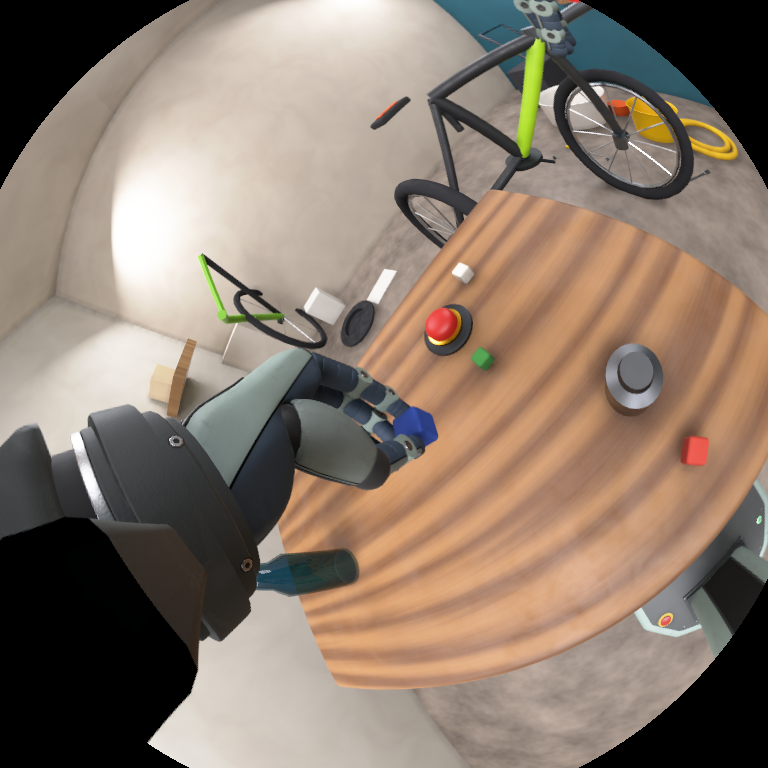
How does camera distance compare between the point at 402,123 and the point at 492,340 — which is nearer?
the point at 492,340

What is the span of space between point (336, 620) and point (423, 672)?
17.6cm

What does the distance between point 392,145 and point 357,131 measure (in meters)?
0.354

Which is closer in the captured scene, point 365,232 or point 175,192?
point 175,192

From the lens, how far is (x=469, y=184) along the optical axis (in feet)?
4.977

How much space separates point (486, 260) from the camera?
28.4cm

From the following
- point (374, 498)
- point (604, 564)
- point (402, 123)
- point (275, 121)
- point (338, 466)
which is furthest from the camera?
point (402, 123)

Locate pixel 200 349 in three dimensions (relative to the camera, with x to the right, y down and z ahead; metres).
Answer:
(-1.801, -0.339, 2.091)

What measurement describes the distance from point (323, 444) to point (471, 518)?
0.671ft

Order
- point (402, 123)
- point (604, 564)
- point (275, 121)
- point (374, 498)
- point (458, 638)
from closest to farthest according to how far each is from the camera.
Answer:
point (604, 564) < point (458, 638) < point (374, 498) < point (275, 121) < point (402, 123)

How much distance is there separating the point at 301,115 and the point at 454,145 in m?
1.522

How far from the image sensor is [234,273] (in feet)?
6.127

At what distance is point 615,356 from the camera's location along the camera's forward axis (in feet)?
0.438

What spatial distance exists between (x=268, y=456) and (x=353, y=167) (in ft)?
8.221

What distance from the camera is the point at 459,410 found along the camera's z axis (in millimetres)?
263

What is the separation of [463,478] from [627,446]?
0.517 feet

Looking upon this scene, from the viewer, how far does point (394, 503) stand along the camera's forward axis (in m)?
0.289

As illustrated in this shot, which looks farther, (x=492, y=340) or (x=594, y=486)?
(x=492, y=340)

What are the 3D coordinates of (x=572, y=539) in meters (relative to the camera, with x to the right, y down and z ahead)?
(0.152, 0.126, 0.144)

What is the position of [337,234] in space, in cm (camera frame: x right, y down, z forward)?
(-42.0, -135.1, 205.4)

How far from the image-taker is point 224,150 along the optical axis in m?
1.152

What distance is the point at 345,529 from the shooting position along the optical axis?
335 millimetres

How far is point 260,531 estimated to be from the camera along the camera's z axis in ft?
0.180
